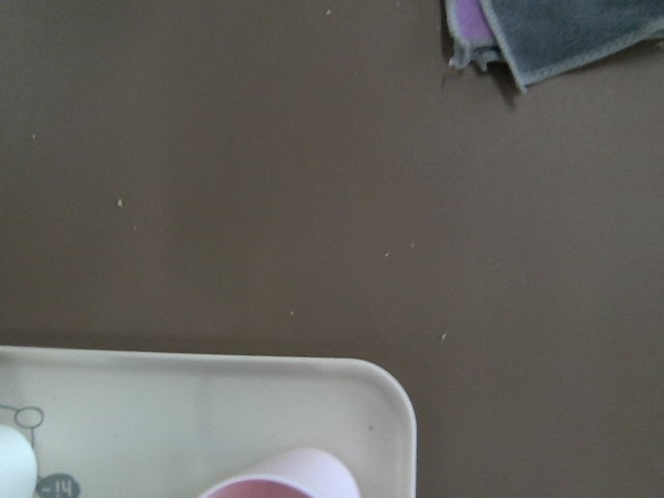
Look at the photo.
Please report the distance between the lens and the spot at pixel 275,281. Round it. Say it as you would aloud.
Twenty-seven centimetres.
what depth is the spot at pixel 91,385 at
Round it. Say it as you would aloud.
Twenty-eight centimetres.
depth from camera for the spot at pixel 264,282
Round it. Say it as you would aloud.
Twenty-eight centimetres.
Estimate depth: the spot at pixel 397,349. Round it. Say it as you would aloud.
Twenty-six centimetres.
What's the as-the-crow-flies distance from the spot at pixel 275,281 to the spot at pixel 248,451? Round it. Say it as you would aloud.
Nine centimetres.
